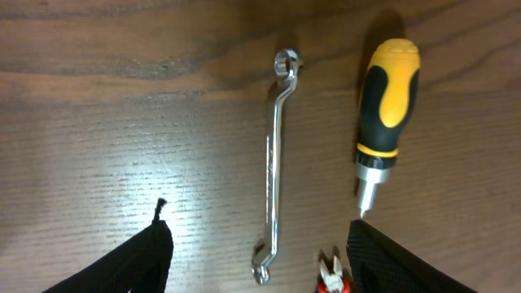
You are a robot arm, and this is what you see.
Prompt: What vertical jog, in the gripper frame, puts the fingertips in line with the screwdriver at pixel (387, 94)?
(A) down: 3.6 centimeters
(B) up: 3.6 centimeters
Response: (B) up: 3.6 centimeters

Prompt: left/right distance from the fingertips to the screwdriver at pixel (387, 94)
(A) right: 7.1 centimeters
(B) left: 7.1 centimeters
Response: (A) right: 7.1 centimeters

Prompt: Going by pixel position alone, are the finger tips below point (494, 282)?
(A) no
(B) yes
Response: (A) no

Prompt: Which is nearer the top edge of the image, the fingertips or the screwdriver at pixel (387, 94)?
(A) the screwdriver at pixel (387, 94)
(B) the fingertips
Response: (A) the screwdriver at pixel (387, 94)

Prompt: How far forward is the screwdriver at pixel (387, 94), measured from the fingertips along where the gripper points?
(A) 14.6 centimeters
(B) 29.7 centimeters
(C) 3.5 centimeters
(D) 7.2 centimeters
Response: (D) 7.2 centimeters

